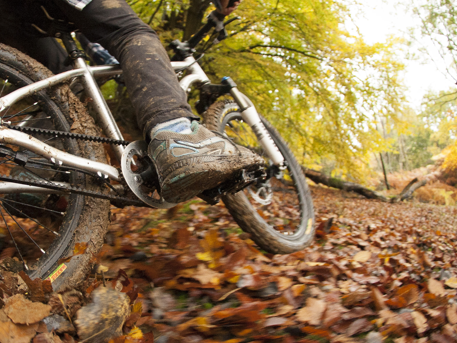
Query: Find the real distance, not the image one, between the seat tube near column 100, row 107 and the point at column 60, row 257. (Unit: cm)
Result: 37.0 cm.
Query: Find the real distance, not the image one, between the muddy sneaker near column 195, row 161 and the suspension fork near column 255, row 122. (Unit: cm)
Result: 63.2 cm.
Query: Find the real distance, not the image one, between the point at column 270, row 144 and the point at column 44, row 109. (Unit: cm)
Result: 76.5 cm.
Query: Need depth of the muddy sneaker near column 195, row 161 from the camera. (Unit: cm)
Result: 90.3 cm.
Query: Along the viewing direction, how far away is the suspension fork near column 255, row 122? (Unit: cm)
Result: 146.3 cm.
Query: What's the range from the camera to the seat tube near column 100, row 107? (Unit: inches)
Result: 41.6 in.
